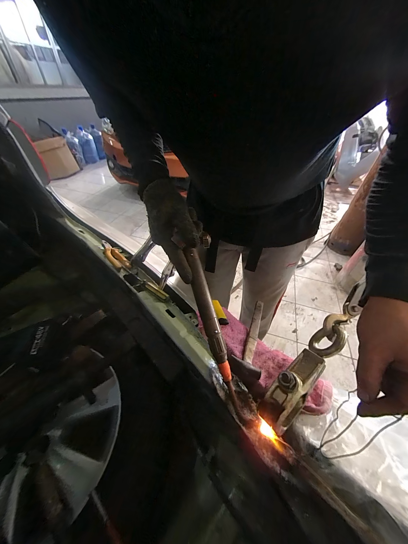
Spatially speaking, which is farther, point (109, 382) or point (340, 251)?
point (340, 251)

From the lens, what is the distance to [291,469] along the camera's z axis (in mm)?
276

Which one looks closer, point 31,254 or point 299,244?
point 299,244

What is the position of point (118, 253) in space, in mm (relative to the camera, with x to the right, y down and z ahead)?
(-259, -57, 593)

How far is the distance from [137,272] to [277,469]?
0.494 metres

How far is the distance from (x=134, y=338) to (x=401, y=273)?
50.7 centimetres

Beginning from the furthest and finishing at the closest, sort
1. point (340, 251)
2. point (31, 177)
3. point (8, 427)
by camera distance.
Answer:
point (340, 251) → point (31, 177) → point (8, 427)

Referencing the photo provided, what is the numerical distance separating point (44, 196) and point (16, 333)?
53.7 cm

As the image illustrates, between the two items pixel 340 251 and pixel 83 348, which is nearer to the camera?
pixel 83 348

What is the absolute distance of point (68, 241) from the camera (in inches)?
34.53

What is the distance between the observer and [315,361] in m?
0.330

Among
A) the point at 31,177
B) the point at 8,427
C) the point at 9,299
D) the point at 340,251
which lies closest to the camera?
the point at 8,427

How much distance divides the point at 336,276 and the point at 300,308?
56.7 cm

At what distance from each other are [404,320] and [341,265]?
6.002 feet

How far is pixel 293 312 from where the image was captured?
135.9 centimetres

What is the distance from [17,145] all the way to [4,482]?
2.986ft

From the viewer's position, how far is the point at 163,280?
503mm

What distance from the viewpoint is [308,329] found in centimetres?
126.6

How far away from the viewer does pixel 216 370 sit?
36.5 cm

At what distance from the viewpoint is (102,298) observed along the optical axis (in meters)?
0.801

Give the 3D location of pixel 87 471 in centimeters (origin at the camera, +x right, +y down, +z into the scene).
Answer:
(-23.9, 40.8, 40.1)

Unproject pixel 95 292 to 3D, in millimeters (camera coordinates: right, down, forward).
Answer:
(-445, 86, 805)

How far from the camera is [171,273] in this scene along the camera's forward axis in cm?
52.0
